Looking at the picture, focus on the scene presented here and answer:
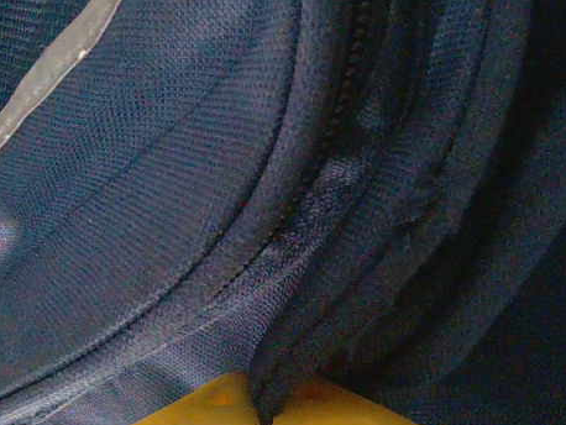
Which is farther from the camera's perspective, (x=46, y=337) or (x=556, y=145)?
(x=46, y=337)

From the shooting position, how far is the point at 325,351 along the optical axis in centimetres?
7.8

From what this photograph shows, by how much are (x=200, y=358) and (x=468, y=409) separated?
2.00 inches

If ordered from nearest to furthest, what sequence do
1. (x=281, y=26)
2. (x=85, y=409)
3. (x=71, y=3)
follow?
(x=281, y=26) < (x=71, y=3) < (x=85, y=409)

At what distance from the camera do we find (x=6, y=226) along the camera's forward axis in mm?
105

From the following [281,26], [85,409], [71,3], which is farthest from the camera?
[85,409]

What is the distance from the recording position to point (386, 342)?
0.282 ft

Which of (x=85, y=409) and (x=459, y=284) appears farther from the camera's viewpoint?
(x=85, y=409)

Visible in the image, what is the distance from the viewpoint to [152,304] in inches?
3.27

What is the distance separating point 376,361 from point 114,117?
64mm

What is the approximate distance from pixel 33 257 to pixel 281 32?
0.075m

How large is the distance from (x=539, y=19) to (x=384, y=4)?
23 mm

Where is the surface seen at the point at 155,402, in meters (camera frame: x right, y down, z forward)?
(-0.028, 0.042, 0.104)

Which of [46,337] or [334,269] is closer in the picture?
[334,269]

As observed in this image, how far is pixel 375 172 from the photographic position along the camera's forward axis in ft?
0.244

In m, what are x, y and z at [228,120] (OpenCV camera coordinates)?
(-0.009, -0.014, 0.075)

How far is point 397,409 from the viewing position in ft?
0.296

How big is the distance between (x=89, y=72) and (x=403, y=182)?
0.059 metres

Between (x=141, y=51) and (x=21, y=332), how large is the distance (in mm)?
69

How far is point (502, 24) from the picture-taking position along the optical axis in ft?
0.222

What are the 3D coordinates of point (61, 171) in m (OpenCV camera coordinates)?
(-0.045, -0.008, 0.094)

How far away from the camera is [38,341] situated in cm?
10.0

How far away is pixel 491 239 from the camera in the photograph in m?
0.079
